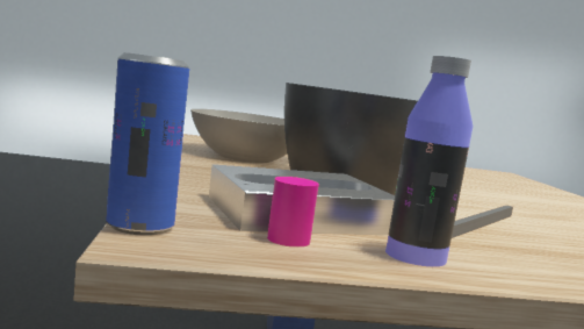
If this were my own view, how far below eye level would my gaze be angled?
~8°

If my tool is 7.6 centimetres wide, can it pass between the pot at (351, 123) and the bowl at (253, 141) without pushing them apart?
nope

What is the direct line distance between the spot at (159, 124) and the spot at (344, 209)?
~18.5 centimetres

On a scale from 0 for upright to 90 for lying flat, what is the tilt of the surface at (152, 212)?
~0°

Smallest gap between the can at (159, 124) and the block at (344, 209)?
~5.5 centimetres

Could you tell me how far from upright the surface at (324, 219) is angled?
~0°

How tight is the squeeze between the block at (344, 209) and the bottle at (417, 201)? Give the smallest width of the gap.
~3.4 centimetres

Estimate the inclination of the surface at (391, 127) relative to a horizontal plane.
~84°

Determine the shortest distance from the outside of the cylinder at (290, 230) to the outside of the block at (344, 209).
~0.5 centimetres

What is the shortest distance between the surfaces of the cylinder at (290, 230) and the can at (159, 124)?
~7.6 centimetres

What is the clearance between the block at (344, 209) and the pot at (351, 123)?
~2.0 centimetres

